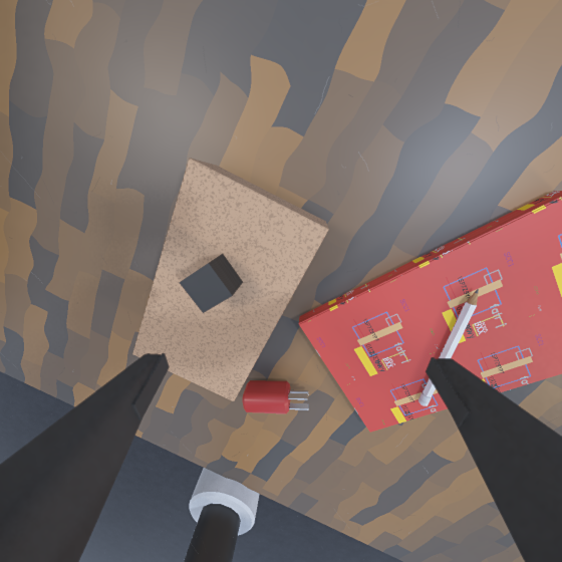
> Which is closer to the camera if you compare the pencil near column 452, row 341 and the surface at column 439, row 463?
the pencil near column 452, row 341
> What is the depth value of the cube near column 212, row 283, in millimeters?
about 147 millimetres
> how far away is the surface at column 414, row 74 from the box near column 256, row 256
Report lengths in millimeters.
about 155 millimetres
